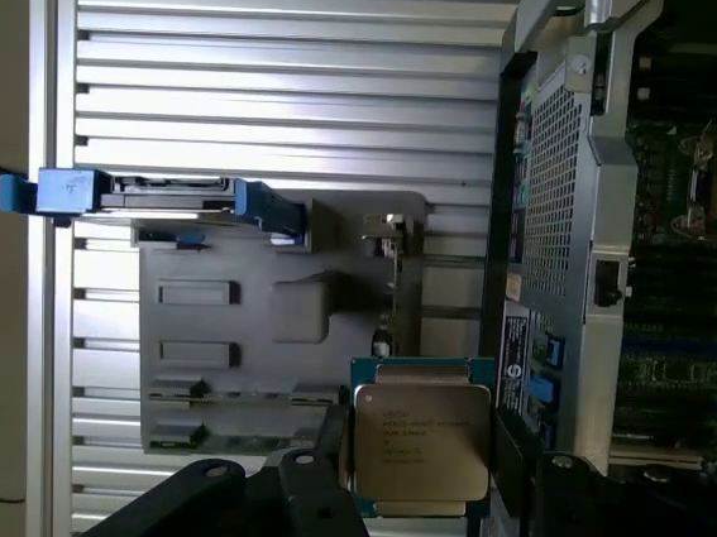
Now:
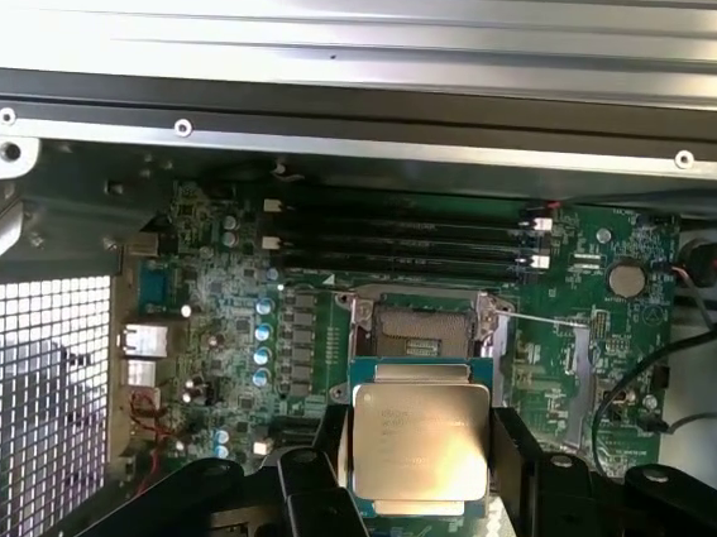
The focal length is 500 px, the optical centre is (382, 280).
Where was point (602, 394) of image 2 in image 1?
out of view
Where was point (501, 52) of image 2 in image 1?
out of view
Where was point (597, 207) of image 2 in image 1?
out of view
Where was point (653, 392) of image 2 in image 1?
out of view
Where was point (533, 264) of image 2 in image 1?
out of view
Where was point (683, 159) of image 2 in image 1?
out of view
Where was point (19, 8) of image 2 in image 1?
out of view
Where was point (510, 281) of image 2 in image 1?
out of view
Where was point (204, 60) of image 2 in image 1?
out of view
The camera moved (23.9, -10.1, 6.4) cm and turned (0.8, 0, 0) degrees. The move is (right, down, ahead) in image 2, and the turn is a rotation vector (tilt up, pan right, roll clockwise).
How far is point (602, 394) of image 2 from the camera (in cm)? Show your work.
Same point in image 1: out of view, so can't triangulate
Estimated depth ≈ 27.8 cm
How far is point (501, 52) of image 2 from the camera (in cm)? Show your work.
Same point in image 1: out of view, so can't triangulate
Estimated depth ≈ 30.1 cm
